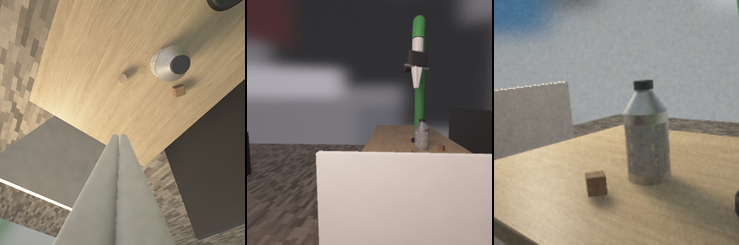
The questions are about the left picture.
Input: Determine the axial distance between the fingertips and the bottle. Answer in a sentence.
Output: The forward distance from the fingertips along the gripper's pointing direction to the bottle is 6.2 in.
Input: How far must the end effector travel sideways and vertically to aim directly at the bottle? Answer in a sentence.
Output: Lining the jaws up with the bottle requires a translation of 3.5 in right and 2.5 in up.
Input: The coin - up or down from the gripper axis in the wrist image? Answer in a sentence.
Output: Going by the hand-eye camera, the hand must shift toward the coin up.
Input: What vertical jog, in the end effector's frame, puts the fingertips in line with the cylinder? Answer in a sentence.
Output: The TCP, moving up or down in the tool frame to center on the cylinder, needs to go 1.2 in up.
Input: how much to nudge the hand left or right for the block
Answer in a sentence.
Output: The lateral offset of the block from the gripper fingertips is 6.5 in right.
